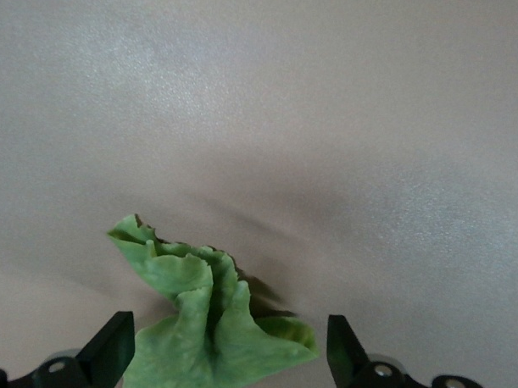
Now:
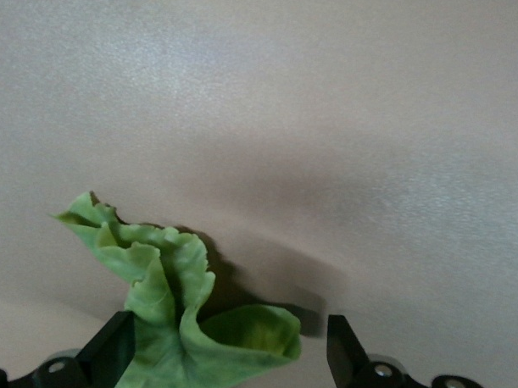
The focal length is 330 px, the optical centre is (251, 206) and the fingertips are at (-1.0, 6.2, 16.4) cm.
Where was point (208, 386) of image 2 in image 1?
[234, 382]
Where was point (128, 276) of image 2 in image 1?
[161, 287]
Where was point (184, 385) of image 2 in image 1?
[209, 383]
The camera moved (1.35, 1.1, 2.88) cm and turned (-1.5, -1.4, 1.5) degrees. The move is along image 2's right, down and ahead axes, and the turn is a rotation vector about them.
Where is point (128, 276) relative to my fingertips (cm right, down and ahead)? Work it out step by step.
In image 1: (161, 287)
Lens distortion: small
With the camera's turn undone = (161, 287) rotated by (1.5, 1.4, -1.5) degrees = (172, 280)
Parallax in x = 172 − 128 = 44 px
Pixels from centre = 172 − 251 = -79 px
Depth = (focal length × move right − pixels from centre × move ahead) / parallax = (330 × 1.35 − (-79) × 2.88) / 44 = (445.5 − (-227.52)) / 44 = 673.02 / 44 = 15.3 cm
Right of the camera = (x − centre x) × depth / focal length = (128 − 251) × 15.3 / 330 = -5.7 cm
Down from the camera = (y − centre y) × depth / focal length = (276 − 206) × 15.3 / 330 = 3.2 cm
Offset = (right, down, depth) − fingertips = (-5.7, 3.2, 15.3) − (-1.0, 6.2, 16.4) = (-4.7, -3.0, -1.1) cm
Is that point where the fingertips would close? no
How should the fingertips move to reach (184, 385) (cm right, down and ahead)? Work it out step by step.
In image 1: (209, 383)
Lens distortion: small
With the camera's turn undone = (209, 383) rotated by (1.5, 1.4, -1.5) degrees = (222, 372)
Parallax in x = 222 − 184 = 38 px
Pixels from centre = 222 − 251 = -29 px
Depth = (focal length × move right − pixels from centre × move ahead) / parallax = (330 × 1.35 − (-29) × 2.88) / 38 = (445.5 − (-83.52)) / 38 = 529.02 / 38 = 13.9 cm
Right of the camera = (x − centre x) × depth / focal length = (184 − 251) × 13.9 / 330 = -2.8 cm
Down from the camera = (y − centre y) × depth / focal length = (385 − 206) × 13.9 / 330 = 7.5 cm
Offset = (right, down, depth) − fingertips = (-2.8, 7.5, 13.9) − (-1.0, 6.2, 16.4) = (-1.8, 1.3, -2.5) cm
Is that point where the fingertips would close? maybe
